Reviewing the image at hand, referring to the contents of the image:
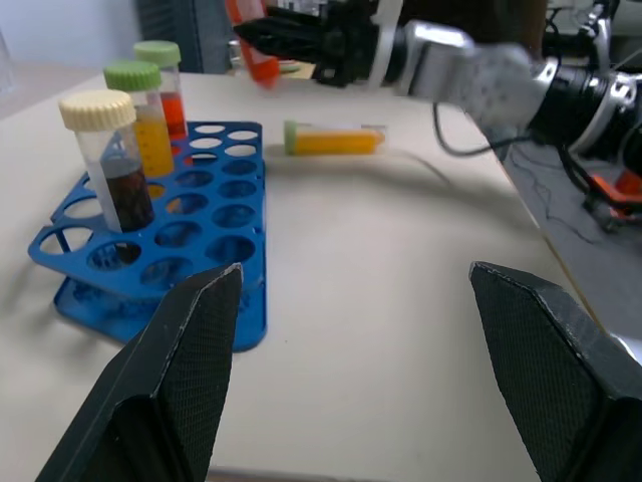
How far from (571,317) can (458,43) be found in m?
0.31

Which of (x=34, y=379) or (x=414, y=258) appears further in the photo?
(x=414, y=258)

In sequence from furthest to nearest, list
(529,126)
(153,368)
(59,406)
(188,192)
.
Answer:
(529,126) → (188,192) → (59,406) → (153,368)

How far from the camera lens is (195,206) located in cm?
27.5

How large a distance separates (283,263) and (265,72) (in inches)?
6.80

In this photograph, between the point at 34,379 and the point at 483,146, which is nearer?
the point at 34,379

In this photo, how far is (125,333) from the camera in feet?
0.73

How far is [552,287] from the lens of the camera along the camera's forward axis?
0.08 metres

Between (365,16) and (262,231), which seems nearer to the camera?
(262,231)

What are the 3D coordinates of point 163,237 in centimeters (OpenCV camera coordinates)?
(-9.7, -0.3, 24.1)

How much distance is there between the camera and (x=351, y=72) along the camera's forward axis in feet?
1.08

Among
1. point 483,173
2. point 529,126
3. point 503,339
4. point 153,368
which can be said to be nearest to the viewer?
point 153,368

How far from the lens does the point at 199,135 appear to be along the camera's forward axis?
35.9 cm

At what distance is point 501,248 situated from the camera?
31.7cm

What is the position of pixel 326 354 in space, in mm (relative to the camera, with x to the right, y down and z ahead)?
(3, 63, 221)

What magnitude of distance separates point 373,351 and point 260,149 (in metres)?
0.20

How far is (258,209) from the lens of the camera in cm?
25.9

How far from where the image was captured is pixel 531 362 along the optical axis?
7.4 centimetres

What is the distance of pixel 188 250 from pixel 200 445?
0.16 meters

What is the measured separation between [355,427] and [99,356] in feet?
0.47

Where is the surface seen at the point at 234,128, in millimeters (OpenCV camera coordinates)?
(-83, -109, 377)

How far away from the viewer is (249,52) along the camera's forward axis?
32.9 cm

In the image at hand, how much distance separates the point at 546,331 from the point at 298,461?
14.2 centimetres
